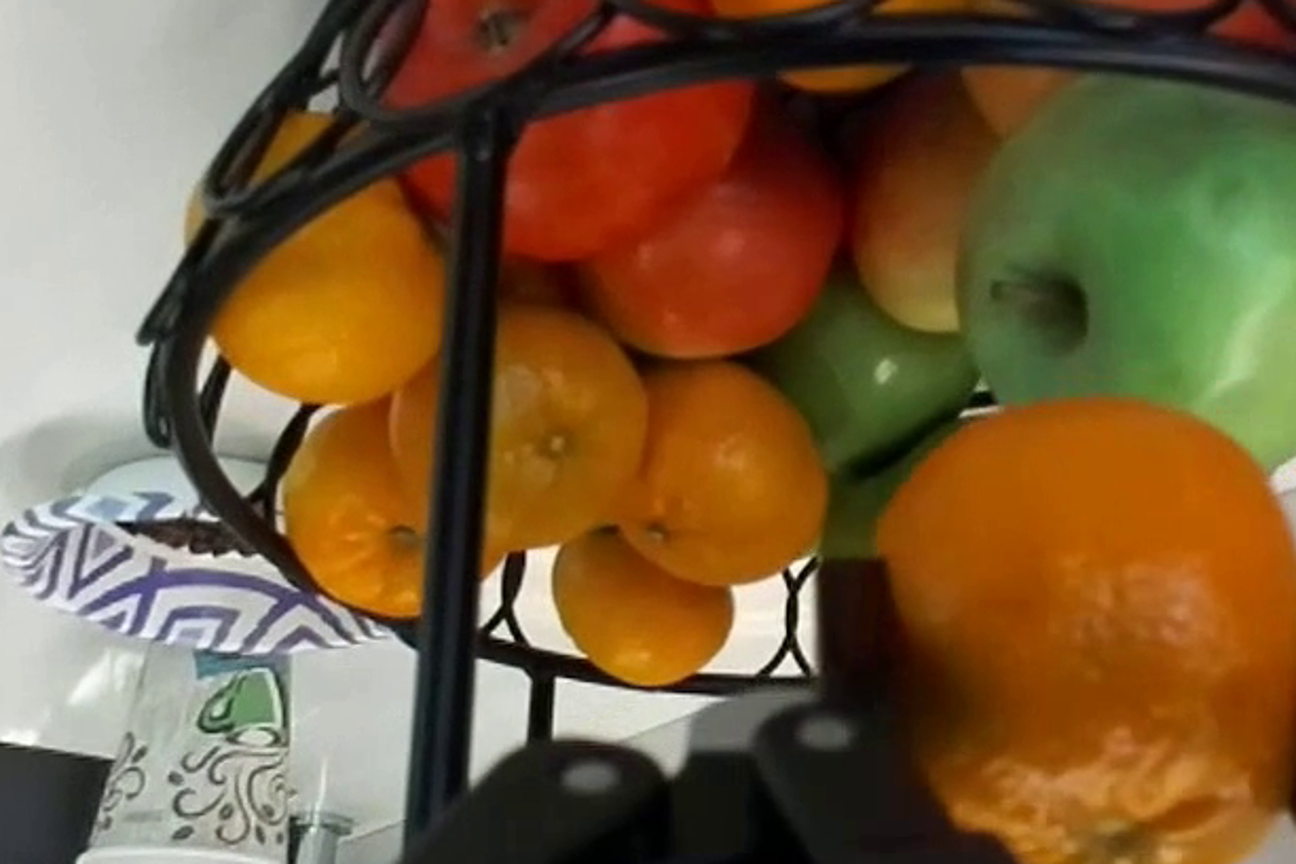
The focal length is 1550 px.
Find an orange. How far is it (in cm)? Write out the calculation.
Location: (639, 617)
Edge pixels: (552, 571), (714, 654)
Size in the image = √((714 − 552)² + (654 − 571)²) = 182 px
Physical size ≈ 4.8 cm
Distance = focal length × physical size ÷ size in the image = 1550 × 4.8 ÷ 182 = 40.9 cm
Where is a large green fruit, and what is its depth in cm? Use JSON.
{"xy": [1193, 220], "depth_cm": 22.3}
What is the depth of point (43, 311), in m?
0.46
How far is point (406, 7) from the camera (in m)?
0.24
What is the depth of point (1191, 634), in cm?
14.6
